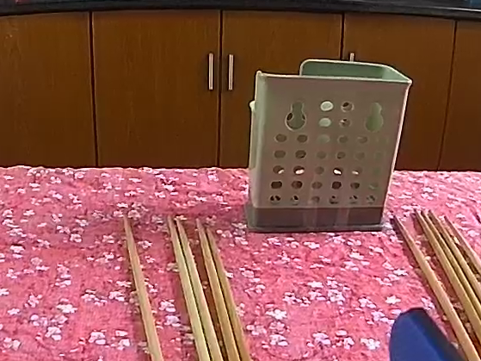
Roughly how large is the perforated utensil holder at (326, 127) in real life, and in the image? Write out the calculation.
True size: about 15.6 cm
Edge pixels: (324, 230), (332, 60)
Size in the image = sqrt((332 - 324)^2 + (230 - 60)^2) = 170 px
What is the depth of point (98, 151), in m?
1.635
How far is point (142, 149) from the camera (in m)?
1.642
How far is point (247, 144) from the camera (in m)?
1.659
